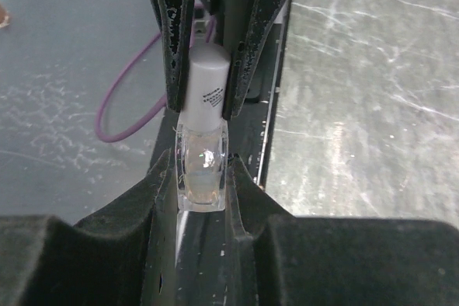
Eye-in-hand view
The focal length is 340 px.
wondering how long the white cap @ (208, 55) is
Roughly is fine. Approximately 3 cm.
